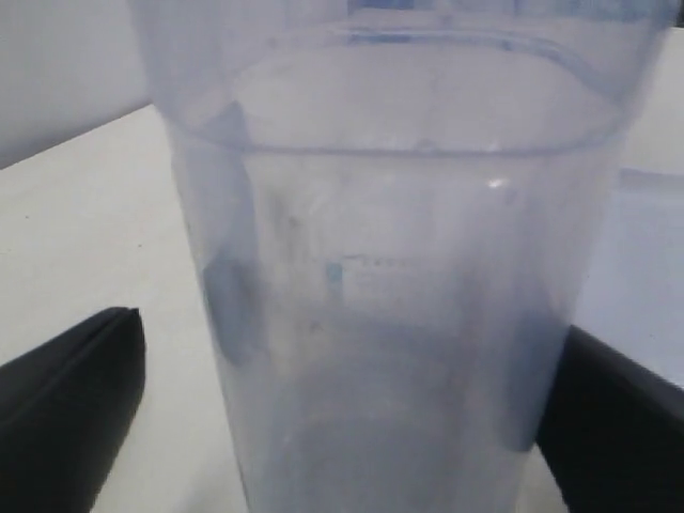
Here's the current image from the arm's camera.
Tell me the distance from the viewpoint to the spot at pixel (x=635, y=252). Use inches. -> 10.2 in
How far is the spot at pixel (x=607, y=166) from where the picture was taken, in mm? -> 336 mm
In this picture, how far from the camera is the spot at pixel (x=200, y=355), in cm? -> 21.3 cm
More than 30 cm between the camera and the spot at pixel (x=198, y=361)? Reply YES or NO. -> NO
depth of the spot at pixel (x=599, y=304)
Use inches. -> 9.0 in
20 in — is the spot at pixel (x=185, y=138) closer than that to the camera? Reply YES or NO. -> YES
